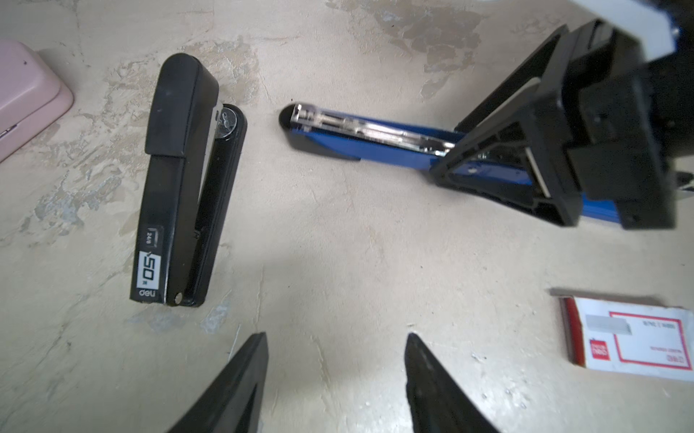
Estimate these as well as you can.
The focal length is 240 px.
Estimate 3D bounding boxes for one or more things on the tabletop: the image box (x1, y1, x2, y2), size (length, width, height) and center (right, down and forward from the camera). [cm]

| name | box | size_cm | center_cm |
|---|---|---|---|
| black stapler | [130, 53, 247, 306] | [14.3, 3.2, 6.2] | [-10.5, -2.1, 15.6] |

